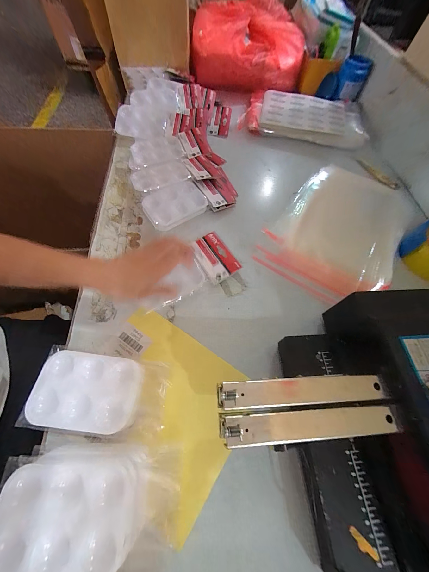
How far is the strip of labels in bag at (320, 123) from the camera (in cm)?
63.1
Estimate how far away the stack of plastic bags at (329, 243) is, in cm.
48.1
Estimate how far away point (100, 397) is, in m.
0.266
